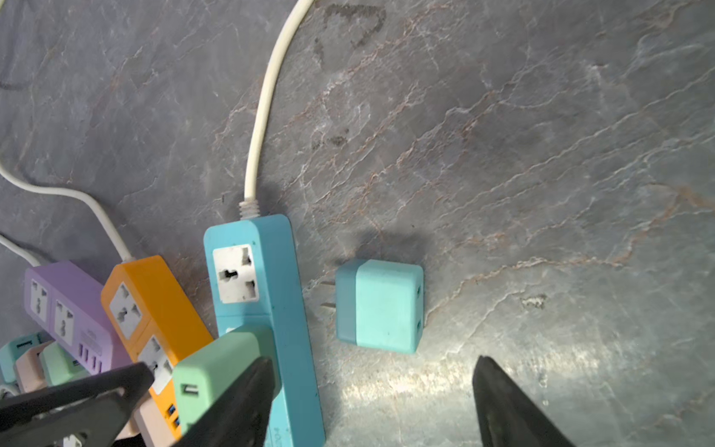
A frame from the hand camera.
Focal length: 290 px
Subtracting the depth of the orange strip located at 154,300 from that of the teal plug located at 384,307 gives -9 cm.
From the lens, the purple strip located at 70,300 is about 28 cm away.
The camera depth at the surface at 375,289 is 15 cm.
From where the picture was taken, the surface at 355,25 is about 17 cm away.
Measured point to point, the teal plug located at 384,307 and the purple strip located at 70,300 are 31 cm apart.
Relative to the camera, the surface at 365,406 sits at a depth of 19 cm.
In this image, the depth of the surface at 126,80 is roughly 27 cm.
